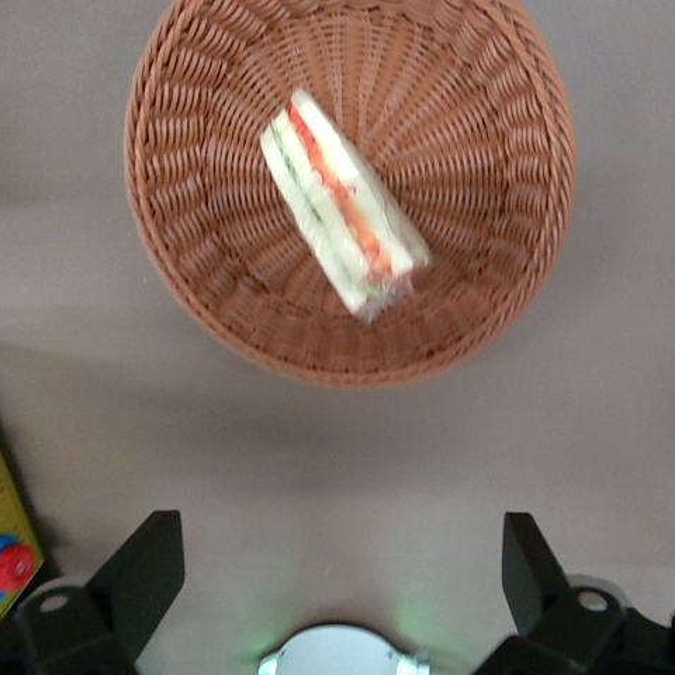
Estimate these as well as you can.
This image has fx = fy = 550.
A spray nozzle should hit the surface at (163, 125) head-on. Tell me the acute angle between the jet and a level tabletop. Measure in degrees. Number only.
28
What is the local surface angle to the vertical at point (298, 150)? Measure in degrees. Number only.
41
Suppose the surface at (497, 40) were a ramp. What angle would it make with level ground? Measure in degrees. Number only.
66
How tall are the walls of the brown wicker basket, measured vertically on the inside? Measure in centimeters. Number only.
4.3
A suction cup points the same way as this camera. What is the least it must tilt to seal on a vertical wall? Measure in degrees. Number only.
63
